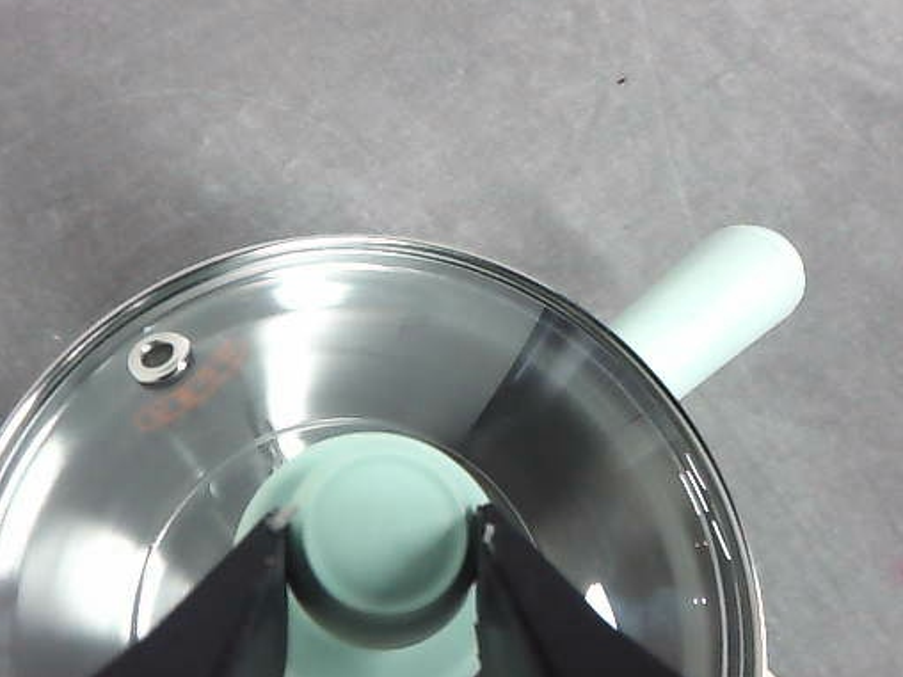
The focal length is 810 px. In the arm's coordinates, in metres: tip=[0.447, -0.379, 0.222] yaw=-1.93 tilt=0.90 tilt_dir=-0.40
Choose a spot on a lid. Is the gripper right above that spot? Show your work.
Lid: at (112, 491)
Spot straight below the gripper: (388, 535)
Error right in the image ≈ -0.058 m
Error up in the image ≈ 0.025 m
Image right, in the arm's axes = (cos(yaw), sin(yaw)) = (cos(-1.93), sin(-1.93)) = (-0.352, -0.936)
Image up, in the arm's axes = (-sin(yaw), cos(yaw)) = (0.936, -0.352)
Move = error right × image right + error up × image up = -0.058 × (-0.352, -0.936) + 0.025 × (0.936, -0.352) = (0.044, 0.045) m
New position = tip + move = (0.447, -0.379) + (0.044, 0.045) = (0.491, -0.334) m
Distance to move = √(0.044² + 0.045²) = 0.063 m
Lined up (within 0.02 m)? 0.063 ≥ 0.02, so no
